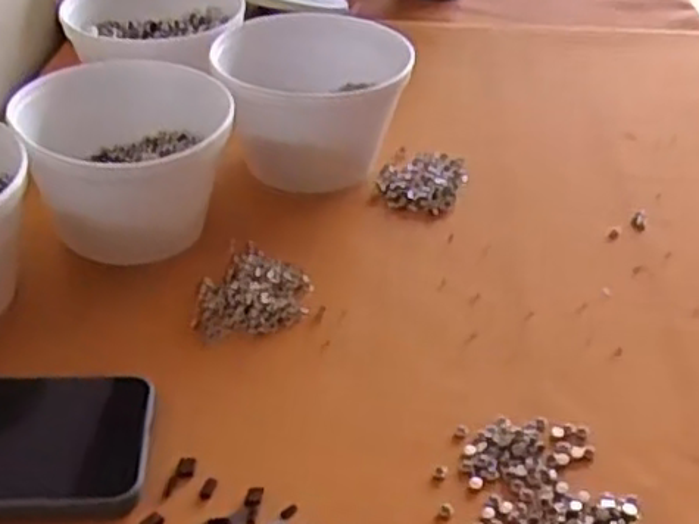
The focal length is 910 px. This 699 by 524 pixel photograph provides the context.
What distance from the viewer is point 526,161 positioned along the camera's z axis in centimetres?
63.0

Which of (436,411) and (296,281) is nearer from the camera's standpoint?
(436,411)

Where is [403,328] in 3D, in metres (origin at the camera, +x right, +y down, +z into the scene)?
(0.030, 0.036, 0.497)

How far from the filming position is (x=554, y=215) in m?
0.581

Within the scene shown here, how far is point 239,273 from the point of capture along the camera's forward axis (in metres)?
0.514

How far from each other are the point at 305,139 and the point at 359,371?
0.171 metres

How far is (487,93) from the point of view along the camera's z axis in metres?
0.703

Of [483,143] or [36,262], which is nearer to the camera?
[36,262]

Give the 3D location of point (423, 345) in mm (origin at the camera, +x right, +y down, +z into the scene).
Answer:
(39, 44, 488)

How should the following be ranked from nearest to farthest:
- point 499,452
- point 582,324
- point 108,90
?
1. point 499,452
2. point 582,324
3. point 108,90

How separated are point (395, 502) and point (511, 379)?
10.4 cm

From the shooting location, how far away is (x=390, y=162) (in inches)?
24.77

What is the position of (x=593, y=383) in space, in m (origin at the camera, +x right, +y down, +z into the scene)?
(0.124, 0.062, 0.469)

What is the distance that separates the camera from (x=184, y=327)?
488 mm

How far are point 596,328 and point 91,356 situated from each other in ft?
0.883

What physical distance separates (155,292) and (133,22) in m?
0.279

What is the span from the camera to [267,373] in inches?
18.18

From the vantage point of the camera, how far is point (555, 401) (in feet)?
1.501

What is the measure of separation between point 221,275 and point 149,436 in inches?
5.05

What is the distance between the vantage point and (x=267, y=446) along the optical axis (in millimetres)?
419

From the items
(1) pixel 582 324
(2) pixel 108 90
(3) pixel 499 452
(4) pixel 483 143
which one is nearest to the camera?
(3) pixel 499 452

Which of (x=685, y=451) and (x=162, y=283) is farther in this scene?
(x=162, y=283)

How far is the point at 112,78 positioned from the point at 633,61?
0.443m
